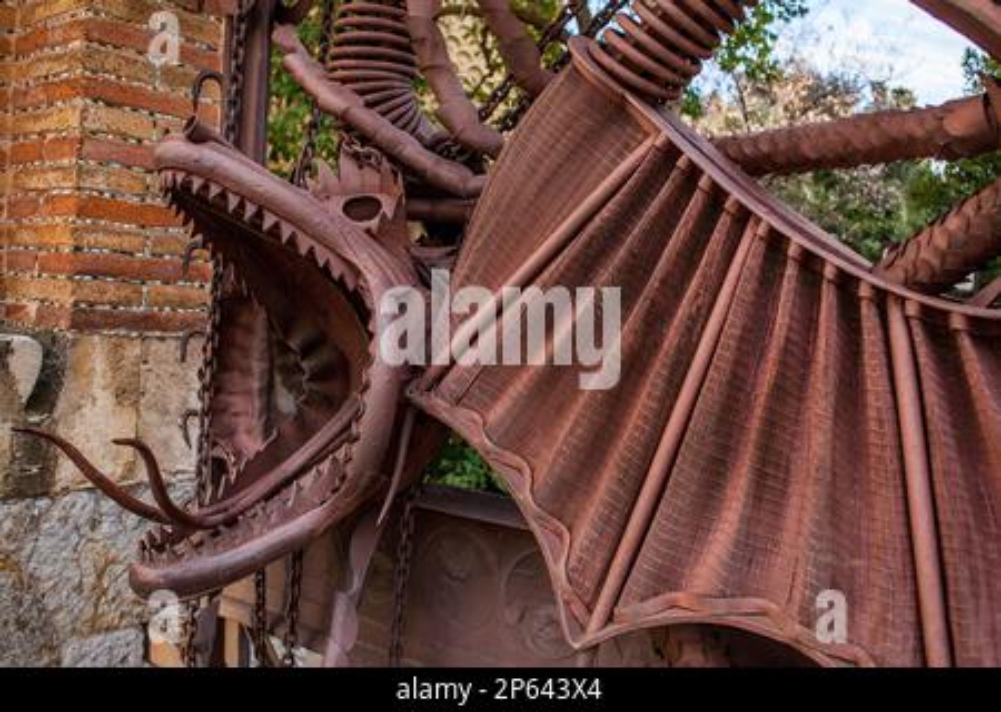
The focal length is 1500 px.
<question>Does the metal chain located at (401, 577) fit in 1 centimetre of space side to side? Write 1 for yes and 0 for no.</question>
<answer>0</answer>
